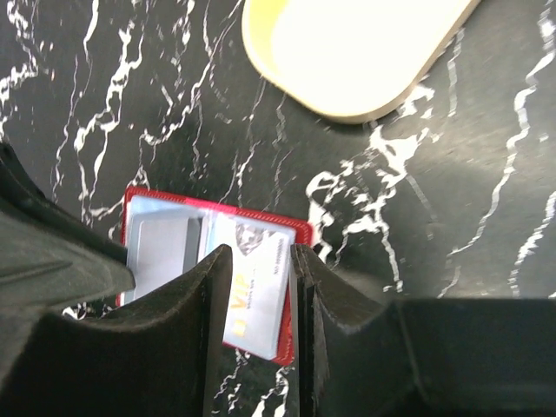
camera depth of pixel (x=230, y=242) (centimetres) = 24.2
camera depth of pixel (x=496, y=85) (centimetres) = 18.8
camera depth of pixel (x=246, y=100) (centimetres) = 23.9
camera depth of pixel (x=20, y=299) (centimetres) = 17.9
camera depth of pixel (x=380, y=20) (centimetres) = 20.1
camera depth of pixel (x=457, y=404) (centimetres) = 2.9
